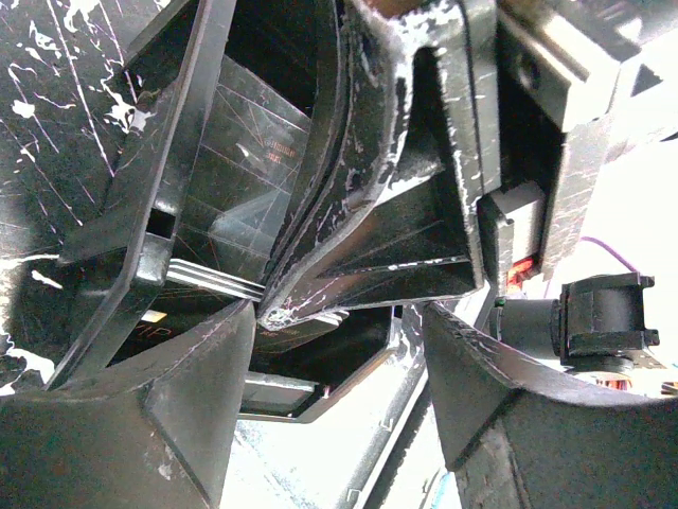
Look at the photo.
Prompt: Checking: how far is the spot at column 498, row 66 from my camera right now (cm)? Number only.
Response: 6

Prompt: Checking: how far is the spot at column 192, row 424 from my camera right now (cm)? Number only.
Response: 9

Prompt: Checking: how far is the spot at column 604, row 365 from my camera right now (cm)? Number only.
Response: 35

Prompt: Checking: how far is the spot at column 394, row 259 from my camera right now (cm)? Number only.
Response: 12

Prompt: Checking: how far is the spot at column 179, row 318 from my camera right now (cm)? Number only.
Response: 15

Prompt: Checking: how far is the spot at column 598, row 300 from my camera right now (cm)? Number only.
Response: 35

